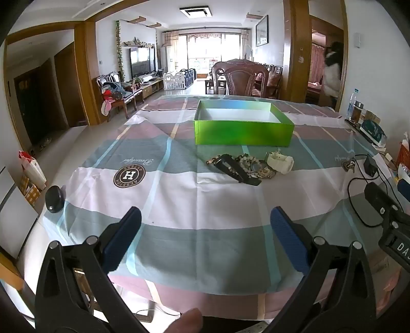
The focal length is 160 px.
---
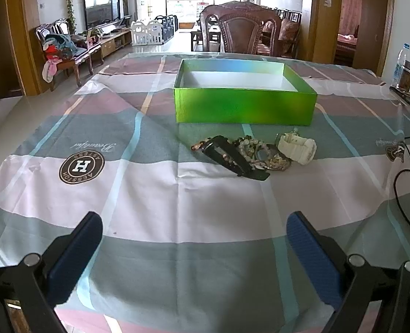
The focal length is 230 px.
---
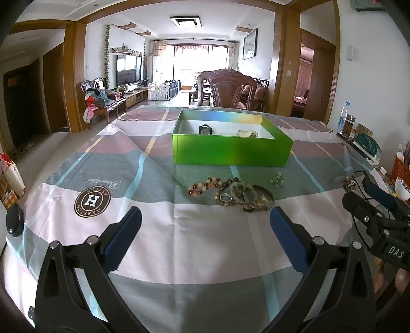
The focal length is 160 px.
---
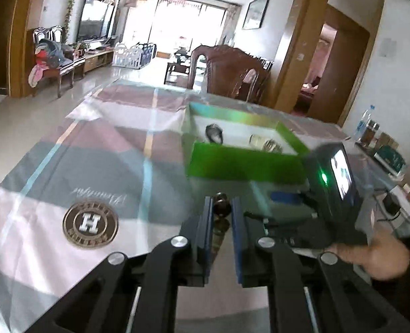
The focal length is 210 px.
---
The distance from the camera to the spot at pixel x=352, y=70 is 2.315 m.
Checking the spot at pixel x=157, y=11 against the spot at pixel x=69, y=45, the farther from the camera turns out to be the spot at pixel x=157, y=11.
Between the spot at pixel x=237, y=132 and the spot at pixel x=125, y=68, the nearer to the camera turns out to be the spot at pixel x=237, y=132.
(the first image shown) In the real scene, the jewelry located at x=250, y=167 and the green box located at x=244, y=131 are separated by 0.107 m, point to point.
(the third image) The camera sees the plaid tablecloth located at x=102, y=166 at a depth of 0.318 m.
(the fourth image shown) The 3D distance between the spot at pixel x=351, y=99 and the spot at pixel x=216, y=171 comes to 1.398 m.
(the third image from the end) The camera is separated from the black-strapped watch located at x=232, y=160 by 0.319 m.
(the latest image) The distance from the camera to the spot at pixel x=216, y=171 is 0.377 m.
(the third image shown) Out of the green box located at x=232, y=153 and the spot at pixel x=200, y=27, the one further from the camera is the spot at pixel x=200, y=27.
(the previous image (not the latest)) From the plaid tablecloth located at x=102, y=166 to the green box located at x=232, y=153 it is 0.304 m.
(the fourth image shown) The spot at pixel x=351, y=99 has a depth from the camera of 1.161 m.
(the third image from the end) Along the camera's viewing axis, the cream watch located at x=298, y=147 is 0.319 m out.
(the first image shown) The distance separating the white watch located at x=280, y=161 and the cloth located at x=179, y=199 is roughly 0.222 m.
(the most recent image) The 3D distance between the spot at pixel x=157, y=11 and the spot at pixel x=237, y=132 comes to 5.970 m.
